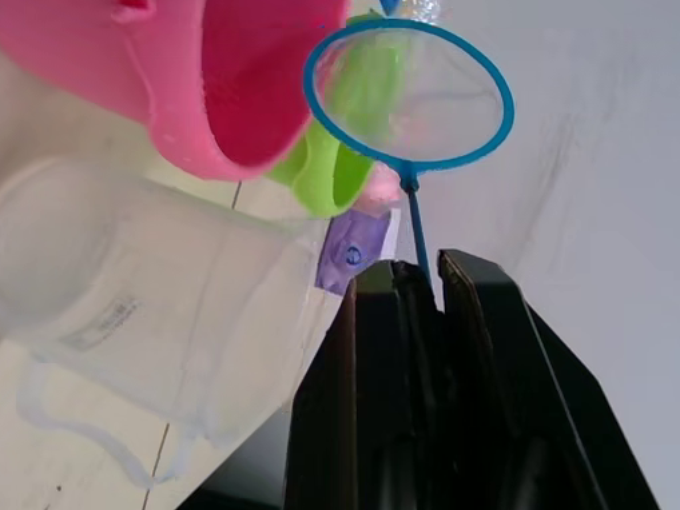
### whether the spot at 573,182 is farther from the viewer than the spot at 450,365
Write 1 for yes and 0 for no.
1

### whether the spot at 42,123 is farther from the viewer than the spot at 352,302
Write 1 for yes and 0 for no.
1

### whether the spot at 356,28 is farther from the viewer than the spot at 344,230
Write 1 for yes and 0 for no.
0

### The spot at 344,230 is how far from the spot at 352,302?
0.497 m

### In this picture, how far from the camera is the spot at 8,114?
0.179 m

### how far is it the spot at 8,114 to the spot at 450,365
0.177 m

